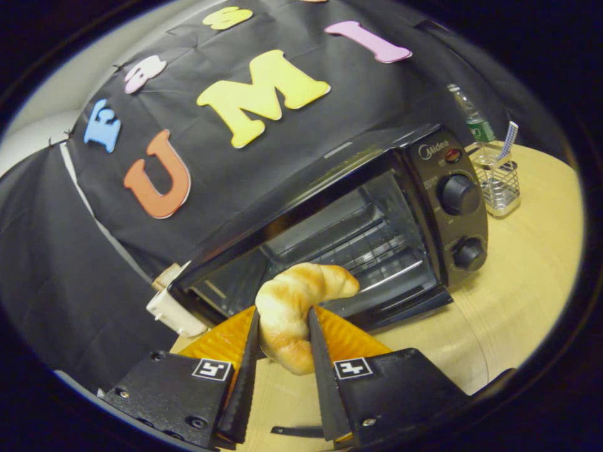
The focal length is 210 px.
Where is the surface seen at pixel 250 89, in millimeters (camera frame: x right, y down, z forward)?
(-139, -476, 464)

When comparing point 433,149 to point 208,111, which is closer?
point 433,149

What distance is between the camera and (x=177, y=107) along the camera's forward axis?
47.7 cm

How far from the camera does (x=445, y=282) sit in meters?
0.17

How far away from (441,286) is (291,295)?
183 millimetres

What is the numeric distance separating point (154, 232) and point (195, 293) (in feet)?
2.03

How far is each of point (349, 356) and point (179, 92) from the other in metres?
0.84

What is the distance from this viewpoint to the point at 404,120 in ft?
1.50

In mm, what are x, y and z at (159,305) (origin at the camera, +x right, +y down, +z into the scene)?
(-383, 247, 407)

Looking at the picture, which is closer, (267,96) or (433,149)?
(433,149)

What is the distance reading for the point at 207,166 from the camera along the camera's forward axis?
561 mm

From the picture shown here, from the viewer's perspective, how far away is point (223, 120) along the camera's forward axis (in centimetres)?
50.8

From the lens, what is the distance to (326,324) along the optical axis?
0.374ft

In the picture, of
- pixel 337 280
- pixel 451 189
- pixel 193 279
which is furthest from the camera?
pixel 193 279

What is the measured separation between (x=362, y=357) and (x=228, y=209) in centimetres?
61.6

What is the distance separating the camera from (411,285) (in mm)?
211

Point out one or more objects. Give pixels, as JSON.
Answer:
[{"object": "wire mesh holder", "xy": [496, 182]}, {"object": "black electric oven", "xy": [380, 213]}]

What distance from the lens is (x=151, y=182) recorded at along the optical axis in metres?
0.57
